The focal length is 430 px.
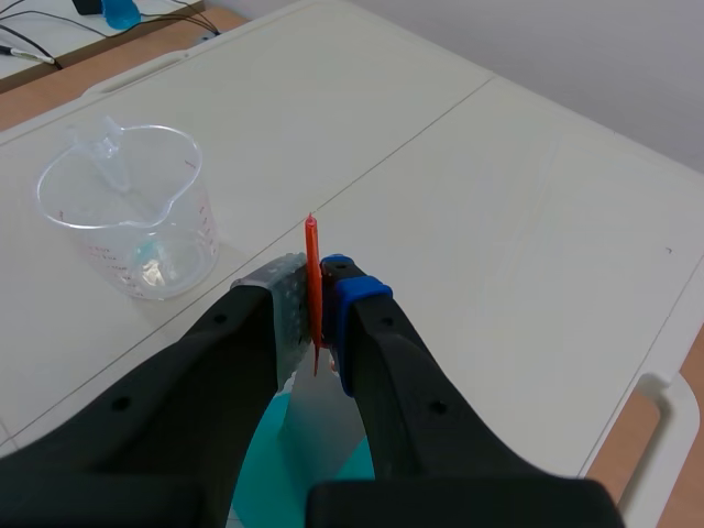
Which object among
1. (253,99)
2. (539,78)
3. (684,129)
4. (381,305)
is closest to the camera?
(381,305)

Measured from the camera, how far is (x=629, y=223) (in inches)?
13.96

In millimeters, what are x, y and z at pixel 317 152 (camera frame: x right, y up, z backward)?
(-37, 98, -388)

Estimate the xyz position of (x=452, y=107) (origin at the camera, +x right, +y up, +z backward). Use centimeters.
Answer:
(9.4, 15.5, -43.2)

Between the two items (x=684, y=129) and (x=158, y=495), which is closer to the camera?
(x=158, y=495)

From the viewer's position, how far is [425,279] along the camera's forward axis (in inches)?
12.45

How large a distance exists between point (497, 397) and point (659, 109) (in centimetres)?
44.1

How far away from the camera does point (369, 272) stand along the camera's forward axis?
31.8 cm

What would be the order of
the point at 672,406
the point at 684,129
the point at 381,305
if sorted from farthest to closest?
the point at 684,129 > the point at 672,406 > the point at 381,305

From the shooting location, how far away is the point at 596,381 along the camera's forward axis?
0.911 ft

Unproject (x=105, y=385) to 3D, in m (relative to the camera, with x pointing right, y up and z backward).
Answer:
(-0.156, -0.076, -0.262)

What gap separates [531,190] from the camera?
1.217 feet

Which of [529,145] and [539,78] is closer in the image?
[529,145]

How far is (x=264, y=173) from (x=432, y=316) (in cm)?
18.9

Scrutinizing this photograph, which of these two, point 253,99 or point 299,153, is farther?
point 253,99

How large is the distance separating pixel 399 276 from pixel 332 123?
180 millimetres

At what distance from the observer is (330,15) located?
52.2 centimetres

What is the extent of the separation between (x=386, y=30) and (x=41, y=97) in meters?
0.639

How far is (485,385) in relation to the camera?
0.898ft

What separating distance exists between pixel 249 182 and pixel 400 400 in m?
0.327

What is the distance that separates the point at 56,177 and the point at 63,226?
0.166ft

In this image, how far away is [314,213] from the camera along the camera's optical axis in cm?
34.7

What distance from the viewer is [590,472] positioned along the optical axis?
9.73 inches
